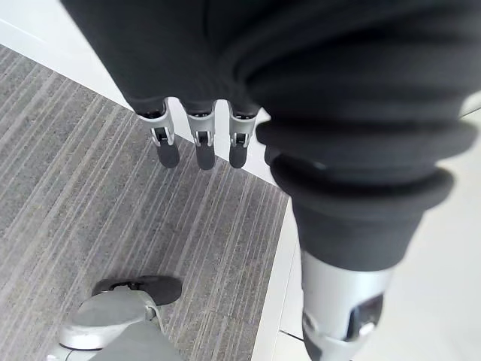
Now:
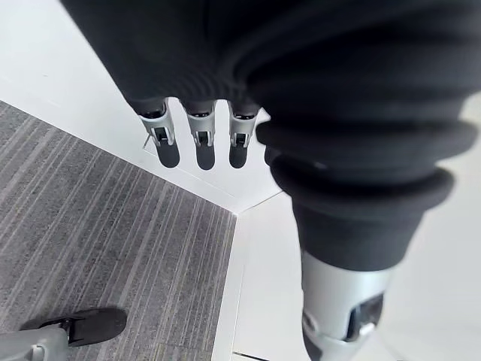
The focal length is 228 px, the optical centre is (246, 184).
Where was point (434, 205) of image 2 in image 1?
on the gripper
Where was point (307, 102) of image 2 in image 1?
on the gripper
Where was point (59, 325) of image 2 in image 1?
[127, 287]
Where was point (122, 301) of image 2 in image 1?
[178, 270]
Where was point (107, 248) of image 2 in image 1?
[166, 221]
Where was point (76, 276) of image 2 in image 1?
[140, 244]
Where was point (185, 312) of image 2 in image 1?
[234, 285]
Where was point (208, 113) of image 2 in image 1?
on the gripper
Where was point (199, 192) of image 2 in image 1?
[250, 169]
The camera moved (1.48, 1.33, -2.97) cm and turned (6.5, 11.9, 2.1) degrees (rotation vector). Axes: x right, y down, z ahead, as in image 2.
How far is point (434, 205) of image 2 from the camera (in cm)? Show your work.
Same point in image 1: it moves with the camera, so can't triangulate
Estimated depth ≈ 7.0 cm
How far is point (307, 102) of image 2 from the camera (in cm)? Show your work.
Same point in image 1: it moves with the camera, so can't triangulate
Estimated depth ≈ 6.1 cm
